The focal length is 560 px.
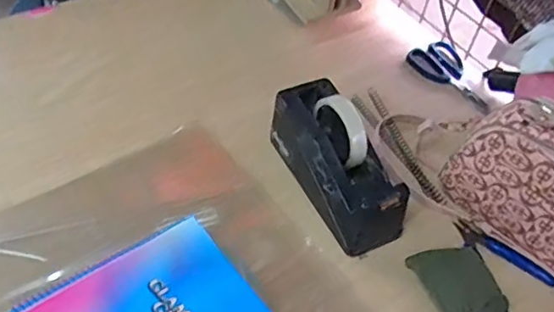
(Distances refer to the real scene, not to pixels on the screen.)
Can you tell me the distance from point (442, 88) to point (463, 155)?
0.237m

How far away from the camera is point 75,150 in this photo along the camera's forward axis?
758mm

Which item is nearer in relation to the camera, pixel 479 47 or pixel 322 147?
pixel 322 147

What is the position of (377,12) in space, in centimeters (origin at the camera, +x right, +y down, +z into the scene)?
(19.1, -27.4, 107.8)

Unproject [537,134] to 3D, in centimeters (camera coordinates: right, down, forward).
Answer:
(28.2, -2.3, 61.5)

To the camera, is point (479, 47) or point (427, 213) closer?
point (427, 213)

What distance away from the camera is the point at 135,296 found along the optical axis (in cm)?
54.2

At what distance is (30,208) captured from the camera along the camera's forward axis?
0.633m

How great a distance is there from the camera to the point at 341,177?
65.4 centimetres

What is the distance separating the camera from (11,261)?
24.12 inches

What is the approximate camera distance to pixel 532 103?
642 millimetres

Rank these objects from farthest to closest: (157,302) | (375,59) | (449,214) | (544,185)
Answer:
(375,59), (449,214), (544,185), (157,302)

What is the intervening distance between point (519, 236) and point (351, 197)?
21.0cm

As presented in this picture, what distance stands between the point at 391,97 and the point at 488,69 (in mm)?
186

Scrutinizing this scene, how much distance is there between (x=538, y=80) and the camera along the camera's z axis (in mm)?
740

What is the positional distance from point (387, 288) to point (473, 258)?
0.339 ft

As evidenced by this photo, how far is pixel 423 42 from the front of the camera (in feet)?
3.423

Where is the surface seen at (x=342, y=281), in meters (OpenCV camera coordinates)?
(0.074, 0.140, 0.634)

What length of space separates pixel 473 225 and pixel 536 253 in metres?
0.077

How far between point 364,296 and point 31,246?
1.228 feet

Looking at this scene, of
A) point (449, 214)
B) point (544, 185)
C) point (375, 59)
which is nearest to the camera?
point (544, 185)

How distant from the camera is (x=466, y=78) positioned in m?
0.931

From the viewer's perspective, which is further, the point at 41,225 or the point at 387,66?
the point at 387,66
